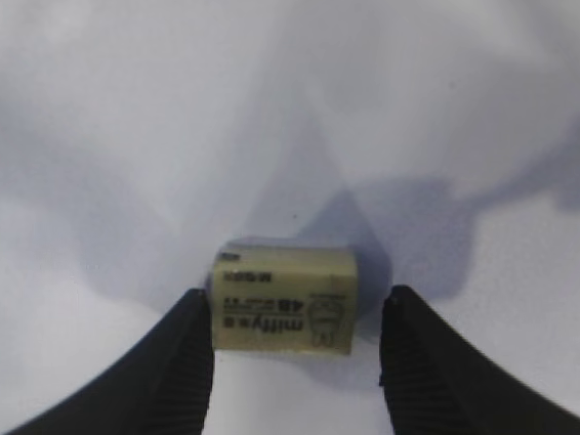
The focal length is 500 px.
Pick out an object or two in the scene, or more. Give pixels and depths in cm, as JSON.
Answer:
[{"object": "small eraser", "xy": [284, 313], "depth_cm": 11.3}, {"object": "white bench", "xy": [123, 93], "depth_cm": 10.8}]

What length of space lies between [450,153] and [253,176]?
0.044 metres

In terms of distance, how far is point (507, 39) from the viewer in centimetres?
10.2

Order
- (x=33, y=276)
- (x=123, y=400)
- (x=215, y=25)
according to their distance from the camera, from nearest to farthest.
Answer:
(x=123, y=400)
(x=215, y=25)
(x=33, y=276)

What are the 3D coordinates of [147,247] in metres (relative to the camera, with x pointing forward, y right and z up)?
(0.120, -0.034, -0.007)

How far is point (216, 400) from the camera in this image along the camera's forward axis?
13.5cm

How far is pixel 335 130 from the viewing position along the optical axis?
4.31 inches

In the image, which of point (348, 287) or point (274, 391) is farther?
point (274, 391)

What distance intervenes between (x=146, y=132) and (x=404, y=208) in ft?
0.198

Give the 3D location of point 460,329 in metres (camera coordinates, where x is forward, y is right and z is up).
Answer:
(0.125, 0.042, -0.028)

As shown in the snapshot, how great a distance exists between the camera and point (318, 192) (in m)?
0.115

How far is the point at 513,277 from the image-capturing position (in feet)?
0.394

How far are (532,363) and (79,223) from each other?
0.116 m

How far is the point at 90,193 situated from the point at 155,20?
42mm

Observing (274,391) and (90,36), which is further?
(274,391)

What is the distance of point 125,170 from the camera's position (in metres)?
0.114

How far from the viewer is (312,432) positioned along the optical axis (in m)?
0.137

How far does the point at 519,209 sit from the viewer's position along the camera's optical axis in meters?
0.114
